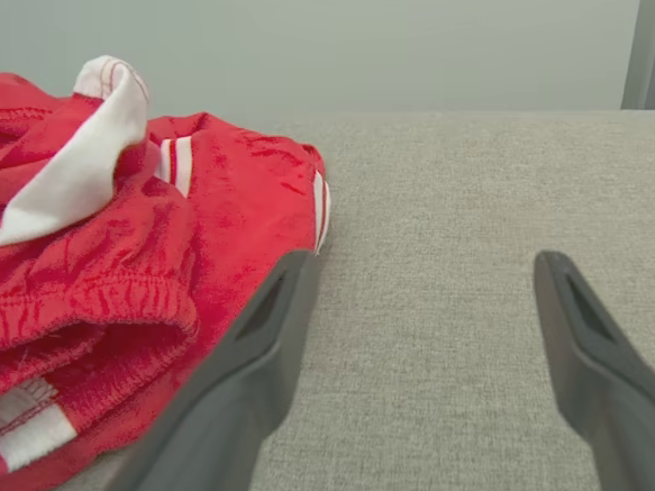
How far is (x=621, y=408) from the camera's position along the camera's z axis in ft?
0.22

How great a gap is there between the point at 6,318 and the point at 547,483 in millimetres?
178

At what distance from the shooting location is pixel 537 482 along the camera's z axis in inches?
6.87

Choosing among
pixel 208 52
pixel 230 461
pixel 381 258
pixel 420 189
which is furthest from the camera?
pixel 208 52

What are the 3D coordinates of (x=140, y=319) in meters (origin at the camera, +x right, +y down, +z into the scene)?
(-0.059, 0.024, 0.186)

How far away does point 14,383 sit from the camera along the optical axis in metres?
0.18

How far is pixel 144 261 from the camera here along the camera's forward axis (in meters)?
0.20

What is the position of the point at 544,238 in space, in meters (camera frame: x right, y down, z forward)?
(0.110, -0.003, 0.266)

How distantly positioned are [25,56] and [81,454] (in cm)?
78.7

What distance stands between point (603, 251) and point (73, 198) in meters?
0.22

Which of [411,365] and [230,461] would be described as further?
[411,365]

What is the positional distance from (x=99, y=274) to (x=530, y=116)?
33.0 cm

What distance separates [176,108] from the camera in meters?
0.82

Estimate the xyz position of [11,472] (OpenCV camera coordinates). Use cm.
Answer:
(-9.7, 7.0, 18.3)

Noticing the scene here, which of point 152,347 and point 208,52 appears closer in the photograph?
point 152,347

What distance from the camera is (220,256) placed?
232 mm

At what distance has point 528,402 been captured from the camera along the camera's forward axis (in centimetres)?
19.6

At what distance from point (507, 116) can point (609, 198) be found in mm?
142

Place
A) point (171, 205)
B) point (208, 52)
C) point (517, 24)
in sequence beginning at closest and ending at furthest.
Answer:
1. point (171, 205)
2. point (517, 24)
3. point (208, 52)

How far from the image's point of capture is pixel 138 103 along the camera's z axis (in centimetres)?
21.3

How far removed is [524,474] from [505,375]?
1.57 inches

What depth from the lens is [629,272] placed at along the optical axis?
237 mm
